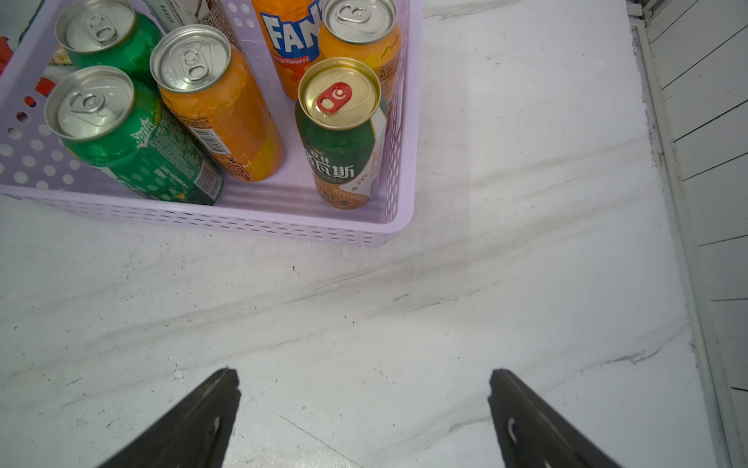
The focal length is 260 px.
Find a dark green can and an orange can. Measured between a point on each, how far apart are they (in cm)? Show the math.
Dark green can: at (113, 122), depth ~ 16.4 cm
Orange can: at (201, 72), depth ~ 17.5 cm
Difference in the image plane ~ 6.0 cm
Depth difference = 17.5 - 16.4 = 1.1 cm
Distance = sqrt(difference in the image plane**2 + depth difference**2) = sqrt(6.0**2 + 1.1**2) = 6.1 cm
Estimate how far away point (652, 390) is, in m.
0.230
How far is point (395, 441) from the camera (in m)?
0.218
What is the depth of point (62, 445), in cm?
21.4
